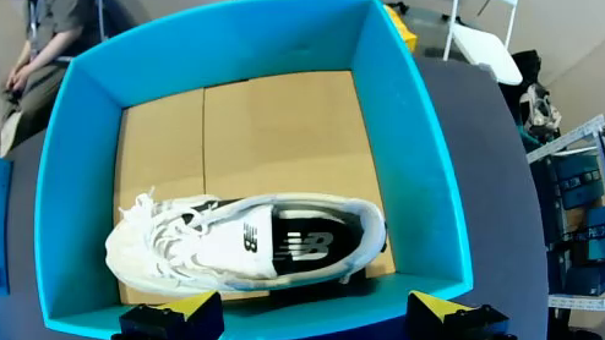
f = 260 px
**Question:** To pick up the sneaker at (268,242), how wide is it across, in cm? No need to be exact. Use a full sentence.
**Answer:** The sneaker at (268,242) measures 7cm across.

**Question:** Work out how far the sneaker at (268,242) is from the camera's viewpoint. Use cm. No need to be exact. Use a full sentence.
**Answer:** From the viewpoint of this photo, the sneaker at (268,242) is 18cm away.

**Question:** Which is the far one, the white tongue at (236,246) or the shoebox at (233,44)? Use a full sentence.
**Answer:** Measured from the camera, the farther of the white tongue at (236,246) and the shoebox at (233,44) is the shoebox.

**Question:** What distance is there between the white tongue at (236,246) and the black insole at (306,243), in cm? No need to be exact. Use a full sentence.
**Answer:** A string stretched from the white tongue at (236,246) to the black insole at (306,243) would measure 8cm.

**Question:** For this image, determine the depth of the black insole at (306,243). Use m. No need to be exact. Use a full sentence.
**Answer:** Measured from the camera, the black insole at (306,243) is 0.24m away.

